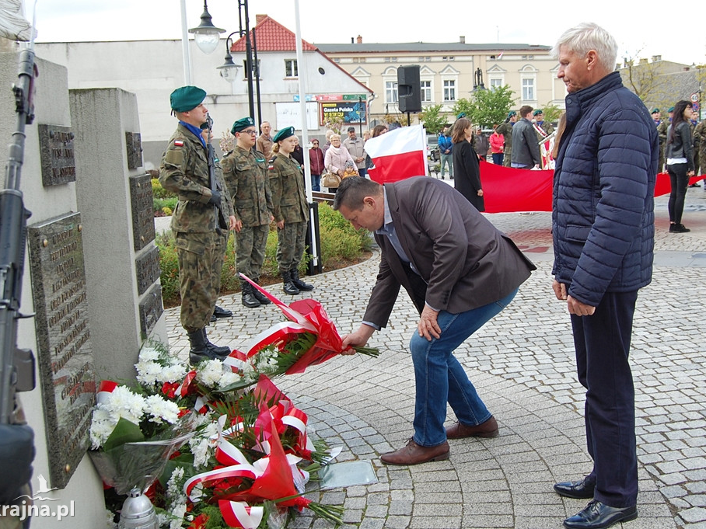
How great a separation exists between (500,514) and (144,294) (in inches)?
92.3

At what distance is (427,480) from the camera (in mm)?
4046

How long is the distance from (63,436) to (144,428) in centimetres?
68

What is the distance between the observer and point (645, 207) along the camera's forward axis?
3.31 metres

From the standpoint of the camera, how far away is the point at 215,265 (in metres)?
6.53

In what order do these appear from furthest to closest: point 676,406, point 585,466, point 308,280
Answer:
point 308,280
point 676,406
point 585,466

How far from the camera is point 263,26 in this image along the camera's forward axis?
175ft

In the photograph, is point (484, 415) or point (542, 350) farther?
point (542, 350)

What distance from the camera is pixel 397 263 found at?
4.25m

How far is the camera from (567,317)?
7.52 meters

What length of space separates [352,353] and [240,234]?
14.8 feet

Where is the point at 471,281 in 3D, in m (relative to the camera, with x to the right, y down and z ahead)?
(0.63, 0.09, 3.98)

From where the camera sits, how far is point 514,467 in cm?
414

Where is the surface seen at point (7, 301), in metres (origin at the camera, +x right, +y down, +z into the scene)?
(-0.75, 0.08, 1.64)

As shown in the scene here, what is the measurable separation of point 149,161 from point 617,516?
39.8m

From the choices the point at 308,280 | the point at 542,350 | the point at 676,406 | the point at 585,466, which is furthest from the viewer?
the point at 308,280

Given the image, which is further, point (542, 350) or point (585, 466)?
point (542, 350)

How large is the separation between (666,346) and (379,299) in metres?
3.18

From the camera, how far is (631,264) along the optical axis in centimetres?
329

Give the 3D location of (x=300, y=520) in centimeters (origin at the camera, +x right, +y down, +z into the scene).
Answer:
(-26, 127, 371)

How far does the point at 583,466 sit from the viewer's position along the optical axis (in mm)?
4082

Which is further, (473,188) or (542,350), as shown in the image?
(473,188)

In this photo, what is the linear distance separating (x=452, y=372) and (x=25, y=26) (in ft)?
9.41
